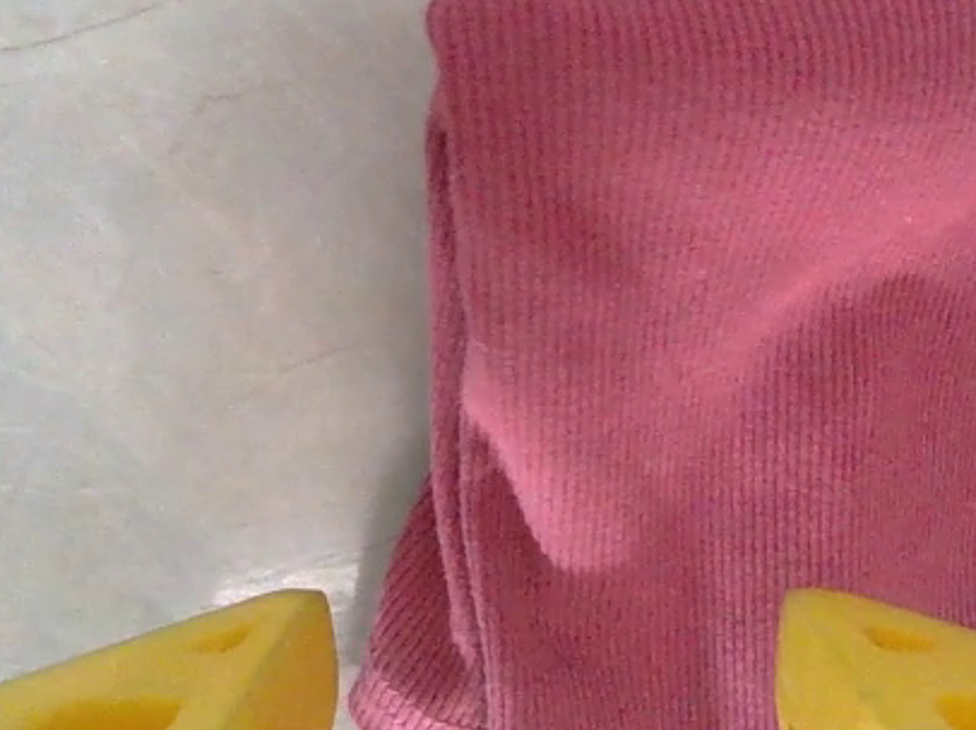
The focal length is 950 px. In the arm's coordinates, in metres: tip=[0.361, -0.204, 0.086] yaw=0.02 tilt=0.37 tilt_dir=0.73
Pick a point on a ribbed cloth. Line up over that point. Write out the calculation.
Ribbed cloth: at (890, 270)
Where the gripper would land: (470, 475)
Offset right in the picture: about 0.064 m
Offset up in the picture: about 0.026 m
Picture right, in the arm's axes = (cos(yaw), sin(yaw)) = (cos(0.02), sin(0.02)) = (1.000, 0.020)
Picture up, in the arm's axes = (-sin(yaw), cos(yaw)) = (-0.020, 1.000)
Move = offset right * picture right + offset up * picture up = 0.064 * (1.000, 0.020) + 0.026 * (-0.020, 1.000) = (0.063, 0.027) m
Goal = tip + move = (0.361, -0.204) + (0.063, 0.027) = (0.424, -0.177) m
Distance to move = sqrt(0.063^2 + 0.027^2) = 0.069 m
Lined up already (within 0.02 m)? 0.069 >= 0.02, so no
